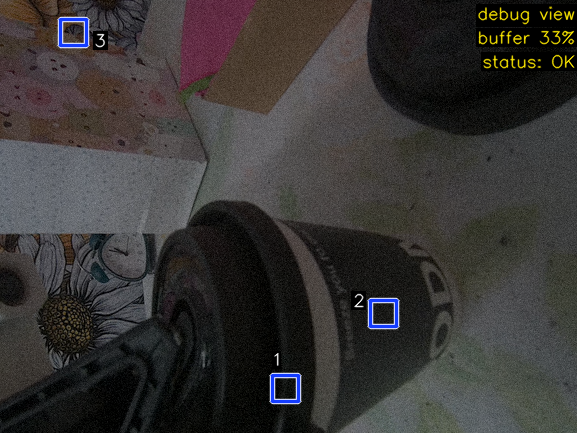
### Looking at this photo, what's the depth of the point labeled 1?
Around 3.0 inches

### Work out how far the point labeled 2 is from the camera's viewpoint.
Around 4.2 inches

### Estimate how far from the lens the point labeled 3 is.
Around 22.4 inches

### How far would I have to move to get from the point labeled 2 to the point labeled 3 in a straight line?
Around 27.5 inches

